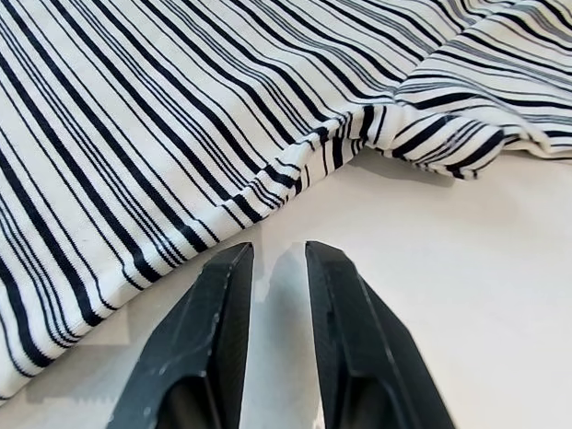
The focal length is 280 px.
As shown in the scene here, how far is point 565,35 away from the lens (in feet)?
0.515

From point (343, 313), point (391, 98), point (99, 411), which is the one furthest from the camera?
point (391, 98)

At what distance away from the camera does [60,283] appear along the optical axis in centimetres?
10.3

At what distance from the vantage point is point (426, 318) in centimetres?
10.7

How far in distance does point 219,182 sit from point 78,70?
3.90 inches

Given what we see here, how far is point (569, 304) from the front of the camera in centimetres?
10.9

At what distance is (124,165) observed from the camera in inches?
4.86

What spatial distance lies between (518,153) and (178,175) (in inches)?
6.16

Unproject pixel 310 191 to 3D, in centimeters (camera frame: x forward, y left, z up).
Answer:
(12.7, -1.1, 1.0)

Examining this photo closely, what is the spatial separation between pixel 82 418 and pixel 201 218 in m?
0.081

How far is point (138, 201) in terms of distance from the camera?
11.7 cm

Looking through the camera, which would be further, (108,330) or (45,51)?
(45,51)

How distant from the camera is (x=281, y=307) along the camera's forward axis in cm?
10.6

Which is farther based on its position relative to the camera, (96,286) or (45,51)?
(45,51)

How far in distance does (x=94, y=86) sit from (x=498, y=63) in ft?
0.671

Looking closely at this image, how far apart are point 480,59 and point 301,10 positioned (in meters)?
0.098

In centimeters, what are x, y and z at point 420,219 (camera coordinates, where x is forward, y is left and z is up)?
(12.2, -5.8, -0.2)

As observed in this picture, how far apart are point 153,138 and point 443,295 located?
0.463 feet

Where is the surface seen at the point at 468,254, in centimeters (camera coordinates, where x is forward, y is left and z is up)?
(11.7, -7.6, -1.7)

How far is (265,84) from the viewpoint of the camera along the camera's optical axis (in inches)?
5.42

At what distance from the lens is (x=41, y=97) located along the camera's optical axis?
0.138 metres

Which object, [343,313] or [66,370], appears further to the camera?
[66,370]

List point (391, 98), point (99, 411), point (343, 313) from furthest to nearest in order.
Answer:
point (391, 98) > point (99, 411) > point (343, 313)
